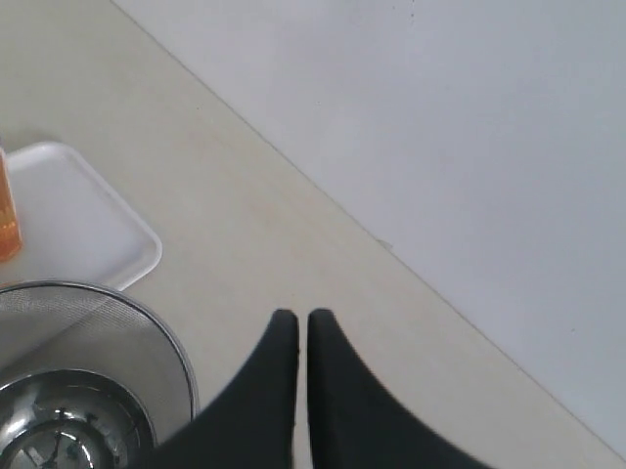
<question>does the surface at (316, 160) sit closer to the lens than the tray @ (78, 216) does</question>
<answer>No</answer>
<question>does the surface at (336, 149) sit closer to the lens than the surface at (18, 431) does</question>
<answer>No</answer>
<question>does the surface at (118, 222) sit closer to the lens than the surface at (326, 158) does</question>
<answer>Yes</answer>
<question>does the surface at (341, 205) sit closer to the lens than the surface at (608, 372) does</question>
<answer>No</answer>
<question>what is distance between the surface at (326, 158) and the tray @ (78, 216)
[cm]</question>
<answer>About 29.6 cm</answer>
<question>For the log: distance between the surface at (336, 149) and the surface at (118, 222) in cm?</question>
<answer>About 26.9 cm</answer>
<question>For the log: distance between the surface at (18, 431) and the surface at (316, 160) in cm?</question>
<answer>About 42.4 cm</answer>
